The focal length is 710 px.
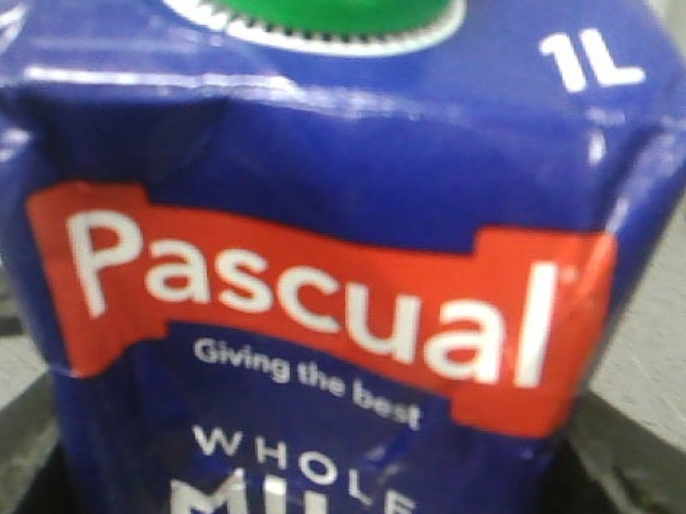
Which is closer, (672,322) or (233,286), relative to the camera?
(233,286)

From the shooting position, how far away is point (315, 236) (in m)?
0.061

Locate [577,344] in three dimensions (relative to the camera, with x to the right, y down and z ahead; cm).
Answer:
(2.0, 0.7, 6.4)

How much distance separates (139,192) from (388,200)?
21 millimetres

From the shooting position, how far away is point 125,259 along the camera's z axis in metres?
0.064

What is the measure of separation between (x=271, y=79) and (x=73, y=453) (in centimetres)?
4.9

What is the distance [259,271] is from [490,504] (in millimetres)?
36

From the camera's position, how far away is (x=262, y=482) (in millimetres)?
81

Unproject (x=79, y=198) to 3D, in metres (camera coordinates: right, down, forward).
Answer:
(-0.022, -0.005, 0.059)

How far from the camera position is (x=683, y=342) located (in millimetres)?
421

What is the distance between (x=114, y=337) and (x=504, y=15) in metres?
0.047

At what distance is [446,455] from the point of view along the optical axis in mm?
73

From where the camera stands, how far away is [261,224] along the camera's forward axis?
0.199 feet

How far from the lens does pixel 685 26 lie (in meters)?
0.593

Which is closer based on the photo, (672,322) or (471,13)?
(471,13)

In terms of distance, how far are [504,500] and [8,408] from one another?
5.9cm

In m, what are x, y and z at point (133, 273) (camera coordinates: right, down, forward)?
(-0.019, 0.001, 0.065)

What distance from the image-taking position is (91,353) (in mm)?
69

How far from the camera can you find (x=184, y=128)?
0.182 ft
